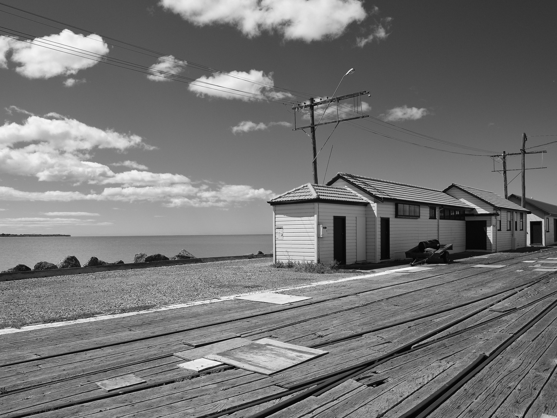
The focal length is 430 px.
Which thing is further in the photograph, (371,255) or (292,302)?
(371,255)

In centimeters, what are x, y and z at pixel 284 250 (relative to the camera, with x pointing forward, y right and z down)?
(2022, 29, 195)

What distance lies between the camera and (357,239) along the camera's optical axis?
2124cm

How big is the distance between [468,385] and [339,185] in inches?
752

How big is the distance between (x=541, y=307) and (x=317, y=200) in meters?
10.4

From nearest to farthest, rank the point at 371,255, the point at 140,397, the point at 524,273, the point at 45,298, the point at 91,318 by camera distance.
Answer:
the point at 140,397, the point at 91,318, the point at 45,298, the point at 524,273, the point at 371,255

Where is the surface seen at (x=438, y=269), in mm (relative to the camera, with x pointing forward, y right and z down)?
(18461, 6763, 2573)

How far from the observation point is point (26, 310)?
9.48 meters

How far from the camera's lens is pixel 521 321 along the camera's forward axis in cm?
802

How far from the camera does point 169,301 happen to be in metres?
10.4

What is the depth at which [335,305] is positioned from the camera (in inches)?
374

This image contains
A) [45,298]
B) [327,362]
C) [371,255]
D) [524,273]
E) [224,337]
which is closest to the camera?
[327,362]

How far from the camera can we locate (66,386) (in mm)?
4584

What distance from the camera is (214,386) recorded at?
463cm

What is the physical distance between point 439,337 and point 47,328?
6.40 m

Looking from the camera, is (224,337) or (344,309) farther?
(344,309)

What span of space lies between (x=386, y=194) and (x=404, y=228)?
242 centimetres

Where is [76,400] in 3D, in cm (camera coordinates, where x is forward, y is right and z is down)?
(417, -198, 188)

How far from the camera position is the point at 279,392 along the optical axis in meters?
4.44

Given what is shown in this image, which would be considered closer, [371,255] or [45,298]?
[45,298]

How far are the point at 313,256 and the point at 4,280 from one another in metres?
12.3

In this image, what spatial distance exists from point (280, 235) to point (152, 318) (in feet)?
41.0

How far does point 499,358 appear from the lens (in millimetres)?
5730
